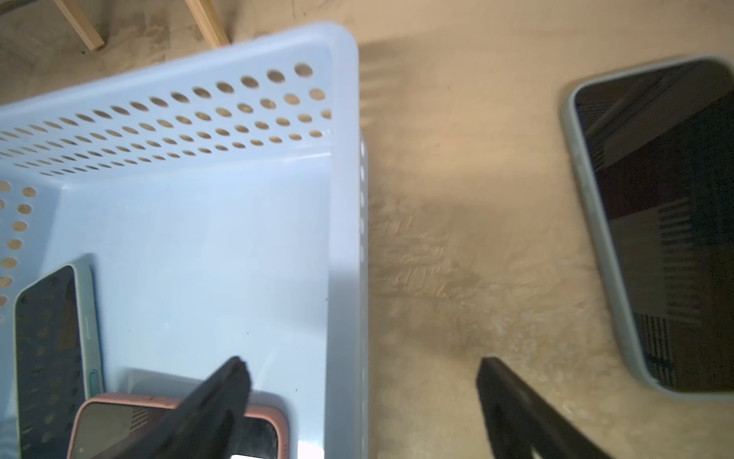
Is the grey-green case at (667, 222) left or right of the gripper, and by how much? In inches, please. A rough figure will do. 6 right
Checking: how far is the grey-green case from my camera right now? In inches, please. A rough figure will do. Number only. 5
